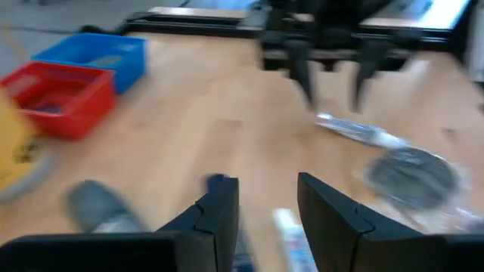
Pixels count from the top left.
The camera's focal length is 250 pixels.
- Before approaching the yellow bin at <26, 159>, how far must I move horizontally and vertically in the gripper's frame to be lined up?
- Move 0.256 meters left and 0.059 meters down.
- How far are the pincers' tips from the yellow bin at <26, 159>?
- My estimate: 0.303 meters.
